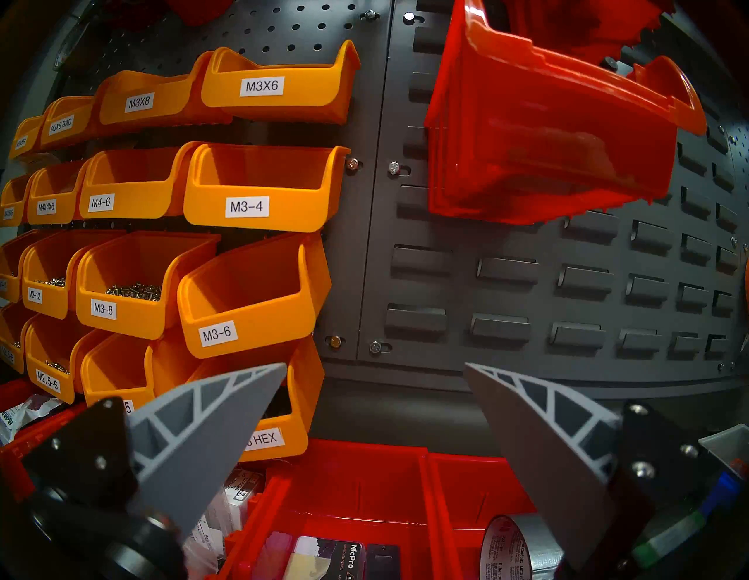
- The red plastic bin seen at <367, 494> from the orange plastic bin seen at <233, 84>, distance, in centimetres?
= 31.5
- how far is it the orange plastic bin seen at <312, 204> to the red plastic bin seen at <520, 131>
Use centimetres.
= 11.0
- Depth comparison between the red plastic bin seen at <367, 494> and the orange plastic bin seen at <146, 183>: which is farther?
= red plastic bin
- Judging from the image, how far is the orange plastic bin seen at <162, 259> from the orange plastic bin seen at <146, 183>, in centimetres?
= 9.0
